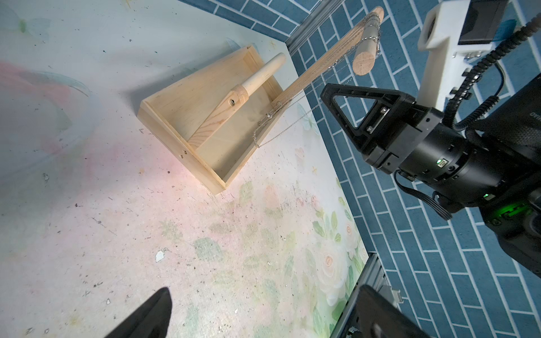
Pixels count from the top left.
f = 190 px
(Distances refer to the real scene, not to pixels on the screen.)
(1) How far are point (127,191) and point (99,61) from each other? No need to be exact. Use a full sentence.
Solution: distance from point (127,191) to point (99,61) is roughly 17 cm
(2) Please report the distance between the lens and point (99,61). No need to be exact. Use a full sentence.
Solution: From the viewpoint of this photo, point (99,61) is 25 cm away.
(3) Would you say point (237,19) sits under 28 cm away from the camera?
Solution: no
